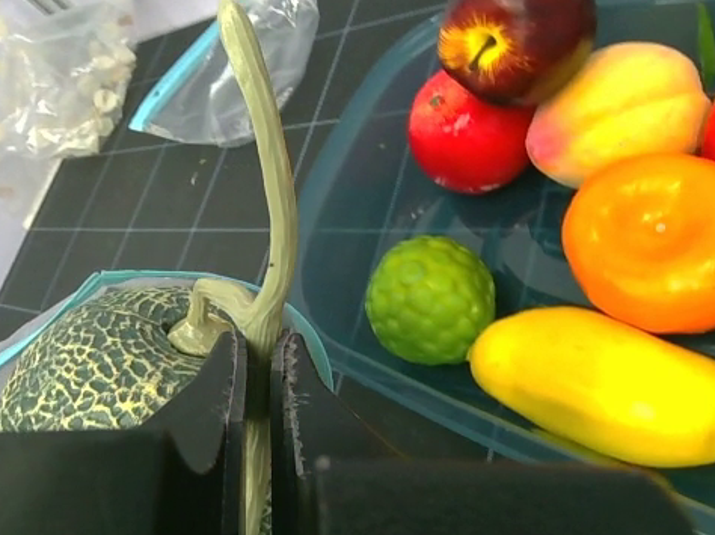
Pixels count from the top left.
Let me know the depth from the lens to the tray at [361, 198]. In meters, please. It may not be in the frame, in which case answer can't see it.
approx. 0.462 metres

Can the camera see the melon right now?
yes

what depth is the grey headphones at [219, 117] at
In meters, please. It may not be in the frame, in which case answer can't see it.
can't see it

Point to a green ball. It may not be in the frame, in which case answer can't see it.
[430, 299]

